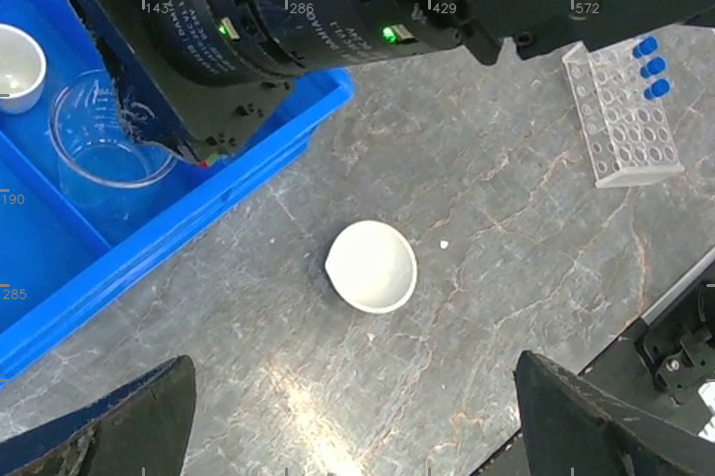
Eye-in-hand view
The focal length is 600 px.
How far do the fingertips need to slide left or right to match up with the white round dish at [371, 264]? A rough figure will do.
1 cm to the right
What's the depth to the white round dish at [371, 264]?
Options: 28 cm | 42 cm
42 cm
